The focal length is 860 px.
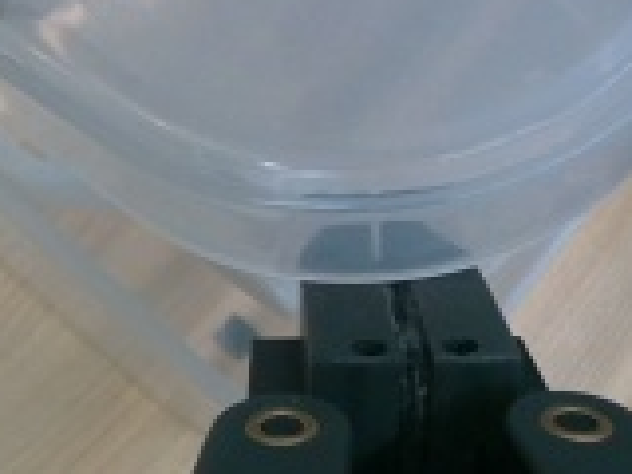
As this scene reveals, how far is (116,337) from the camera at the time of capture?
0.241 m

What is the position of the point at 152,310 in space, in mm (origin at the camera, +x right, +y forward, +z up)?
(-47, 247, -21)

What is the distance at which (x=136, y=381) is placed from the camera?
241 mm

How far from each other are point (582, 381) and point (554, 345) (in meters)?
0.014

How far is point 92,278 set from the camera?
0.243 meters

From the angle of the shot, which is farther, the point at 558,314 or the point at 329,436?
the point at 558,314

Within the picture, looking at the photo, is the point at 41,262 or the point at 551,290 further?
the point at 551,290

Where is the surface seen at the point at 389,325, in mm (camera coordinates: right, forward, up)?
(8, 96, -10)

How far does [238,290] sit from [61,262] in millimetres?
51

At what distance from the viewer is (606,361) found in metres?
0.277

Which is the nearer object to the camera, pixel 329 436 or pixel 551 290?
pixel 329 436

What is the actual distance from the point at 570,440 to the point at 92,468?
0.608 feet

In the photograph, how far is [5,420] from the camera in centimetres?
23.1

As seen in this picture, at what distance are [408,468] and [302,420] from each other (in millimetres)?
16

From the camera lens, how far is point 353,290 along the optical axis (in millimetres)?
109

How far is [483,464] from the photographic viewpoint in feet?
0.280

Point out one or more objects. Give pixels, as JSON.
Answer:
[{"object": "toolbox", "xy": [306, 25]}]

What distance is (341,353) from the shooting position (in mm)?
89
